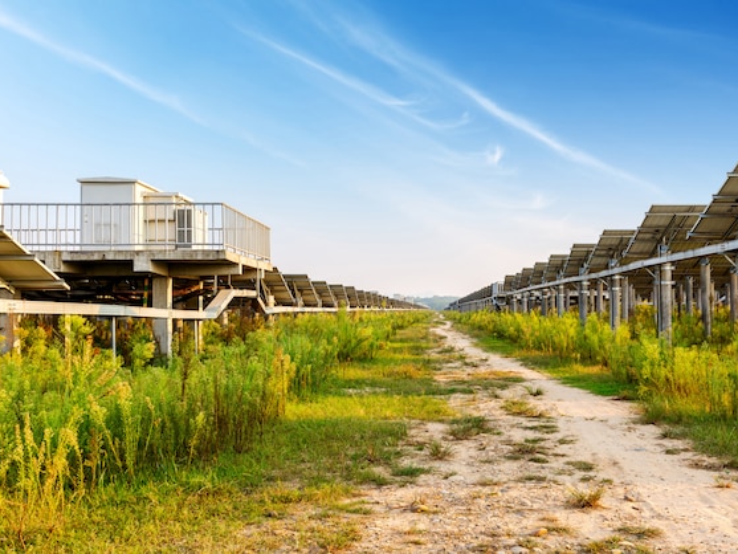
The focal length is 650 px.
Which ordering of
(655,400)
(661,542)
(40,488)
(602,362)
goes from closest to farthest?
(661,542), (40,488), (655,400), (602,362)

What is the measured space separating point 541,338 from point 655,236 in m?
4.49

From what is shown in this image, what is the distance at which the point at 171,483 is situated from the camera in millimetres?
5411

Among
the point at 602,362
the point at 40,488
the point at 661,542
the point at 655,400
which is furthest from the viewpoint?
the point at 602,362

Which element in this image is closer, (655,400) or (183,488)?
(183,488)

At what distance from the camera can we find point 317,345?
1276cm

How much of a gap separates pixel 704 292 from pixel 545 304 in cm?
1383

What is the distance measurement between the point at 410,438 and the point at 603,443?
2160 mm

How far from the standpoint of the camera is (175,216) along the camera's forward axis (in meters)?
15.3

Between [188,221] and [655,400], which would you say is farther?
[188,221]

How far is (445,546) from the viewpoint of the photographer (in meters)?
4.15

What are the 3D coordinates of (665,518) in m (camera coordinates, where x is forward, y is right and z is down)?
(4.67, 2.13, 1.74)

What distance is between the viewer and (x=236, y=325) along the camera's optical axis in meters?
19.3

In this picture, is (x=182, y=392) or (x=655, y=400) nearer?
(x=182, y=392)

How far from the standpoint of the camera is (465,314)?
61.5 meters

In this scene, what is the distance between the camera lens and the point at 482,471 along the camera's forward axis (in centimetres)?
610

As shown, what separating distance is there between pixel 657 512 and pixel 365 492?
225 cm

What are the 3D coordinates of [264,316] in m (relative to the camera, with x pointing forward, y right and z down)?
(22.13, -3.52, 1.32)

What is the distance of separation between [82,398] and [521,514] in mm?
3608

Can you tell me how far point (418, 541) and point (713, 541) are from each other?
1916 mm

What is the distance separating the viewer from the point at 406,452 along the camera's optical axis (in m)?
6.77

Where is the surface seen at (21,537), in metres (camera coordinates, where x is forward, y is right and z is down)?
(4.23, -2.22, 1.66)

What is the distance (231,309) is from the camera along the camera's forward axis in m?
25.0
